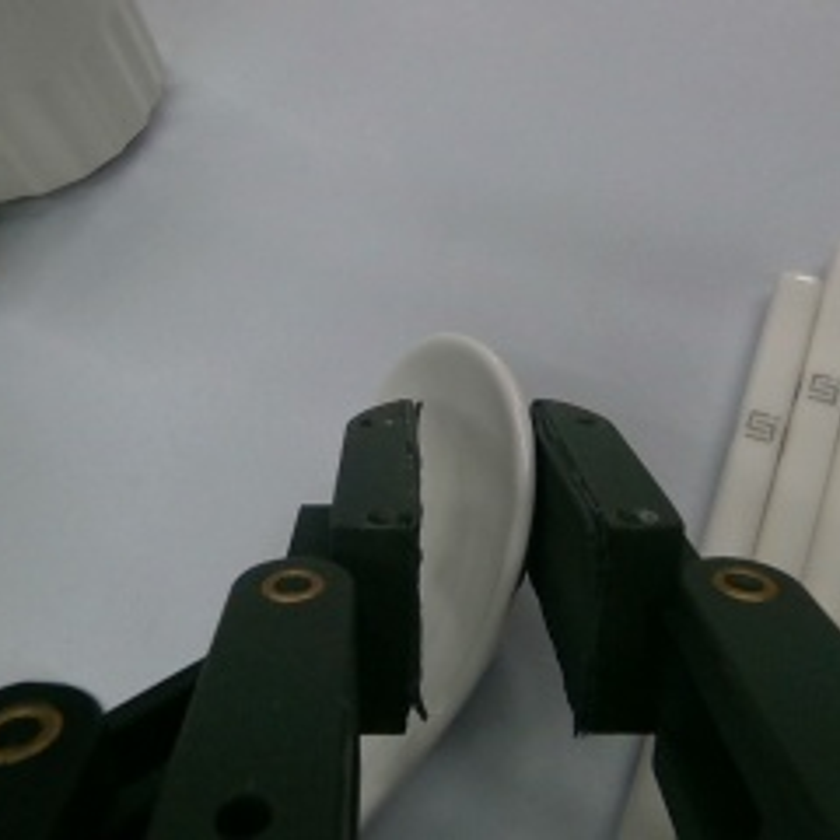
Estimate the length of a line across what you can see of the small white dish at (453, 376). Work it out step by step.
Actual span ≈ 5.4 cm
Edge pixels: (442, 733), (462, 338)
Span in the image = √((462 - 442)² + (733 - 338)²) = 396 px
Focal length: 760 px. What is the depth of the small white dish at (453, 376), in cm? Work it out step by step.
Distance from the camera = focal length · actual span / span in the image = 760 · 5.4 / 396 = 10.4 cm
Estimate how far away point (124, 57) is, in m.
0.160
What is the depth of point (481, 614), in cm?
9.0
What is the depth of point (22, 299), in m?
0.159
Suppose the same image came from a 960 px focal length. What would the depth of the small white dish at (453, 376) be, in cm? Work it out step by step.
Distance from the camera = focal length · actual span / span in the image = 960 · 5.4 / 396 = 13.1 cm
